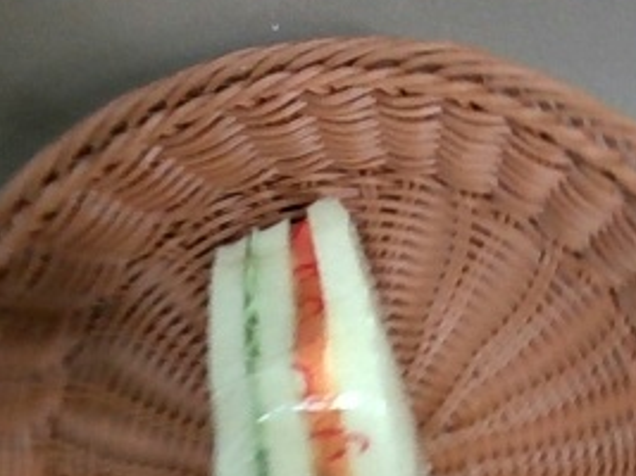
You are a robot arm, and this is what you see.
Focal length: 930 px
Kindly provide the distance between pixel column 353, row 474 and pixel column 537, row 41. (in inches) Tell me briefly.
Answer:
Between pixel column 353, row 474 and pixel column 537, row 41, the distance is 6.6 in.
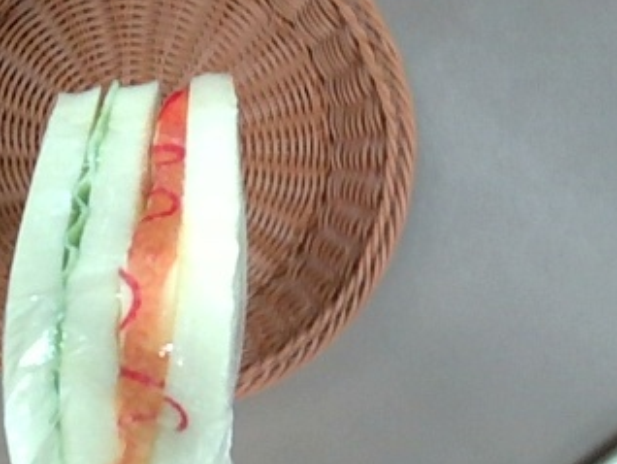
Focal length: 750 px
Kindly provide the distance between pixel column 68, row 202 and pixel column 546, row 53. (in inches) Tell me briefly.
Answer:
Between pixel column 68, row 202 and pixel column 546, row 53, the distance is 14.4 in.
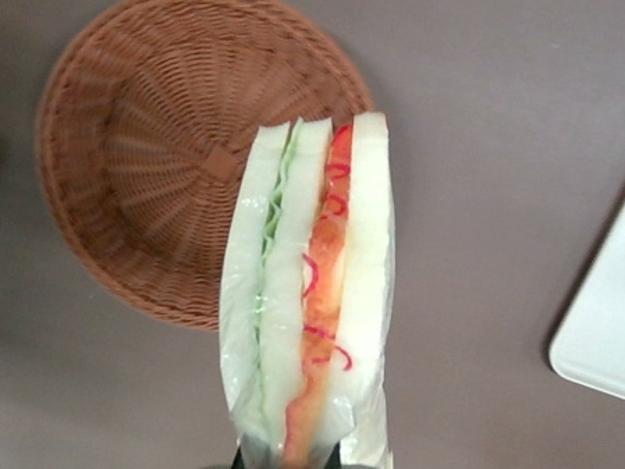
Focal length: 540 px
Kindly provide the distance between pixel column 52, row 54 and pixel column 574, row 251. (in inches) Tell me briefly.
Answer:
Between pixel column 52, row 54 and pixel column 574, row 251, the distance is 20.5 in.
